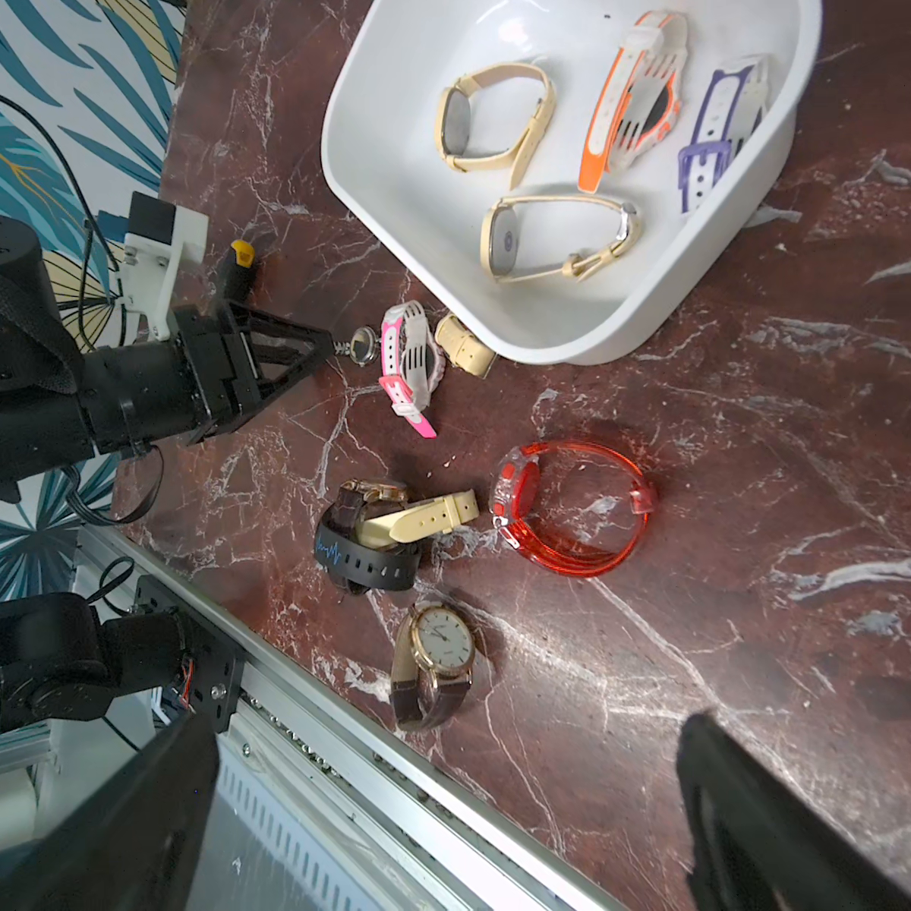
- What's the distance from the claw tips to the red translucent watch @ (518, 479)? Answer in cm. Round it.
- About 17 centimeters from the red translucent watch @ (518, 479).
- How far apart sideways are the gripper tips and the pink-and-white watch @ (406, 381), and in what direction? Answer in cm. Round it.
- Probably 2 centimeters left.
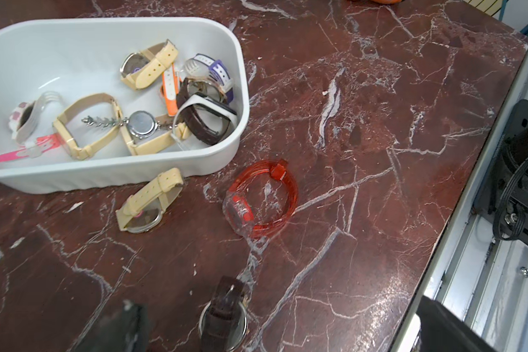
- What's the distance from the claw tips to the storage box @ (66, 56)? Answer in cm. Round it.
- About 35 centimeters from the storage box @ (66, 56).
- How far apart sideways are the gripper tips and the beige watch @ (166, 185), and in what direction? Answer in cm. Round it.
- Probably 10 centimeters left.
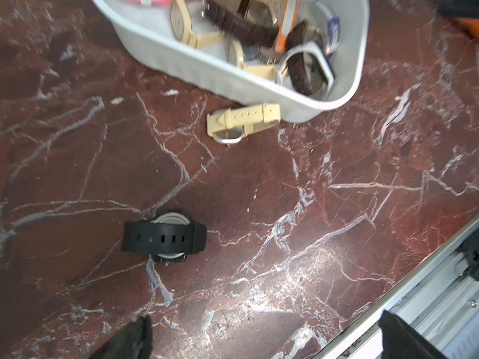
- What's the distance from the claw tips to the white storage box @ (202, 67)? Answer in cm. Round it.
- About 19 centimeters from the white storage box.
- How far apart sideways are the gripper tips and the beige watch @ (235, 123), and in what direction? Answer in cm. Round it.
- Probably 3 centimeters left.
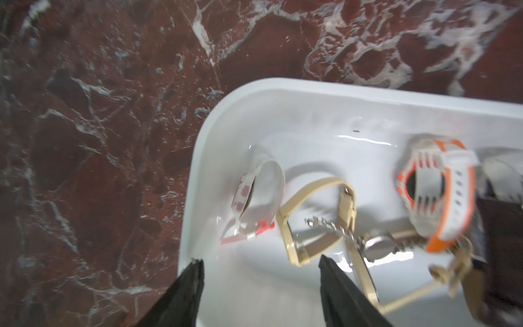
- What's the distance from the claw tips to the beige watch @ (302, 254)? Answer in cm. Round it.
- About 7 centimeters from the beige watch @ (302, 254).
